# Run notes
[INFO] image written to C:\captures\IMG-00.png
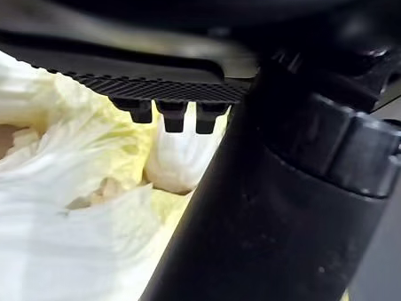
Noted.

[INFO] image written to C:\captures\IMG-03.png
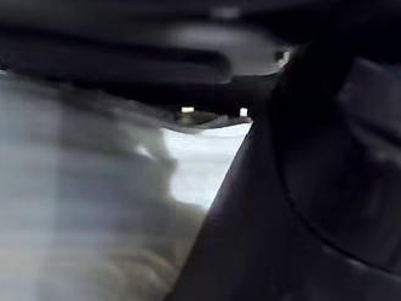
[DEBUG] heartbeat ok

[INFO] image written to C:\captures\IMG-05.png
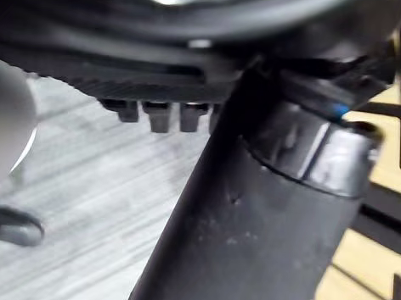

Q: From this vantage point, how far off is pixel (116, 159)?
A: Approx. 0.616 m
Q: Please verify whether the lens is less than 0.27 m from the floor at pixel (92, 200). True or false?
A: False
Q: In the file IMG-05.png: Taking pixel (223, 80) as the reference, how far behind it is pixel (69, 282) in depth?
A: Approx. 0.592 m
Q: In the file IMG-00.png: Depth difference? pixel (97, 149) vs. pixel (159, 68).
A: Approx. 0.146 m
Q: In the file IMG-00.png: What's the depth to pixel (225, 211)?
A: Approx. 0.048 m
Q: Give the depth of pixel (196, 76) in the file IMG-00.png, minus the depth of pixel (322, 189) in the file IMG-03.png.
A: 0.020 m
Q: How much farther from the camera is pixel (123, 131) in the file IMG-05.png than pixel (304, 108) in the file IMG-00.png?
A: 0.559 m
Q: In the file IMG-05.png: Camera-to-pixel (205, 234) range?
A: Approx. 0.062 m
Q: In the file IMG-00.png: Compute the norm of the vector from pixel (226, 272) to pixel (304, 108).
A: Approx. 0.032 m
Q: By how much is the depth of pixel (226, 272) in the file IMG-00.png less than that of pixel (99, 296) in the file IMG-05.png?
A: 0.658 m
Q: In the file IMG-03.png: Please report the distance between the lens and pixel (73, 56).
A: Approx. 0.061 m
